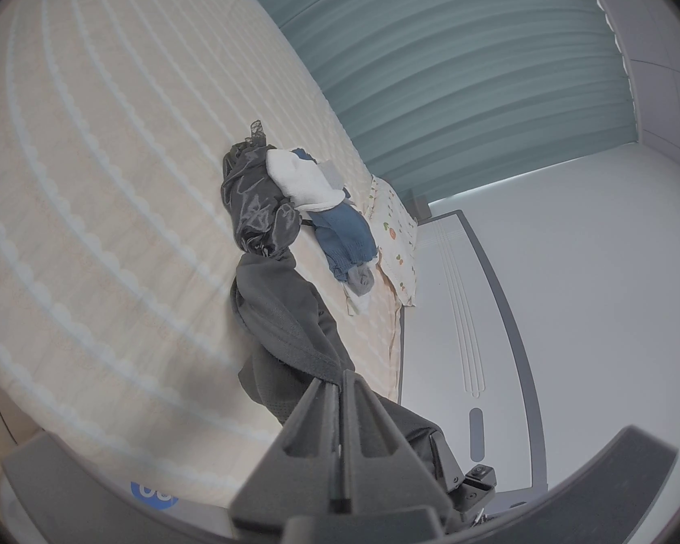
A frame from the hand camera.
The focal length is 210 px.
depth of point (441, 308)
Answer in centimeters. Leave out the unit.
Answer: 81.7
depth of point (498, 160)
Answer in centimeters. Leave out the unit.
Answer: 122.4
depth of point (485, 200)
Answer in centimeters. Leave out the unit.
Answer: 122.0
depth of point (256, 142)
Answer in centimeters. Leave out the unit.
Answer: 33.0
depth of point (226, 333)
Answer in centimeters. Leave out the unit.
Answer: 25.8
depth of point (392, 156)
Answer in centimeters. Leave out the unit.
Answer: 142.7
